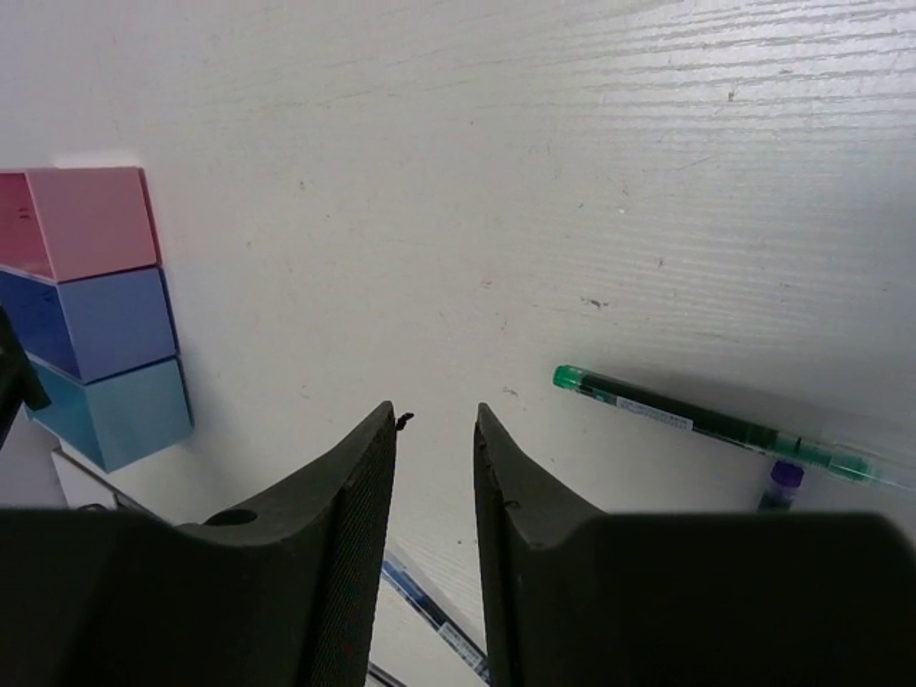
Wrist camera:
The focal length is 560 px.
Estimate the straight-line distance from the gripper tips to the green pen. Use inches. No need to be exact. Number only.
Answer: 5
